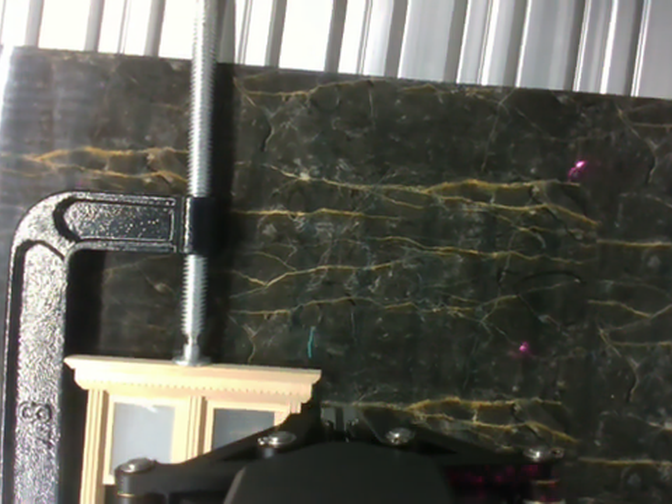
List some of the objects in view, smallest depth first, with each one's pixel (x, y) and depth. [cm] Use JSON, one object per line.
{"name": "black metal c-clamp", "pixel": [60, 226], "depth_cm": 41.1}
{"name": "cream miniature wooden cabinet", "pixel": [158, 410], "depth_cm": 42.1}

